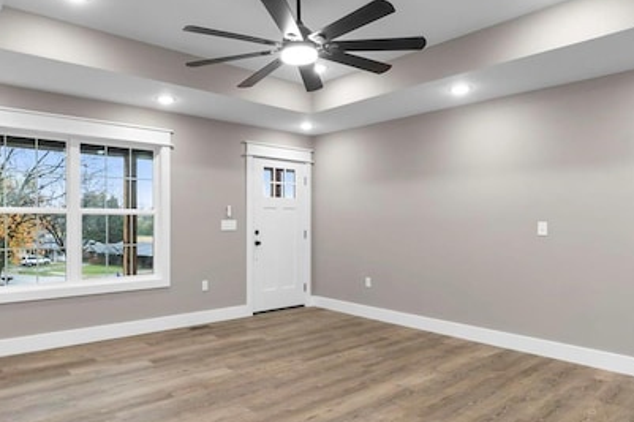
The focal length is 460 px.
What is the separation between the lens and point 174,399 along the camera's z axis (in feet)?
10.5

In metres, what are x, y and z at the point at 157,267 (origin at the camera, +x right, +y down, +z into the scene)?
(-1.85, 0.66, 5.21)

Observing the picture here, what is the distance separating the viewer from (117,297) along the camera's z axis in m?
4.81

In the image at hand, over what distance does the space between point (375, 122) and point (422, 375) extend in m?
3.29

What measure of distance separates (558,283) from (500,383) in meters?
1.26

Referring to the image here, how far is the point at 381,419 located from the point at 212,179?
3591 mm

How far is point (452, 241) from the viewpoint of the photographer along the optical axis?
5.21m

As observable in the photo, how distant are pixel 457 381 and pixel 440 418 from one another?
2.45 ft

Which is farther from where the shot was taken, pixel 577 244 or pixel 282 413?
pixel 577 244

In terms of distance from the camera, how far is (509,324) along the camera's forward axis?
4.72 m

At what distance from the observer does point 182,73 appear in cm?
429

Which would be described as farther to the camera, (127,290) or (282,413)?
(127,290)

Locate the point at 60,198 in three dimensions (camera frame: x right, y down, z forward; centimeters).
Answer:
(-265, -13, 460)

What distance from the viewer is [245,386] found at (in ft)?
11.4

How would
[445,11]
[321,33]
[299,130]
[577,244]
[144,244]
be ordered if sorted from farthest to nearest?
[299,130], [144,244], [577,244], [445,11], [321,33]

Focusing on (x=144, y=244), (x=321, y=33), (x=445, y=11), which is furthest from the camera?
(x=144, y=244)

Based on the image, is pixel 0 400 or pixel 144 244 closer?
pixel 0 400

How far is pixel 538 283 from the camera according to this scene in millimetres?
4530

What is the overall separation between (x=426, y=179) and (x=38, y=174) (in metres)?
4.18

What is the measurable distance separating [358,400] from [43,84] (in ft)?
12.8

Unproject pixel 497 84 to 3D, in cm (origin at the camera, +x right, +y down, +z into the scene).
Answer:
(166, -117, 439)

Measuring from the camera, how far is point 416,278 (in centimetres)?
553

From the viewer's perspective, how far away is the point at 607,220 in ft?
13.5
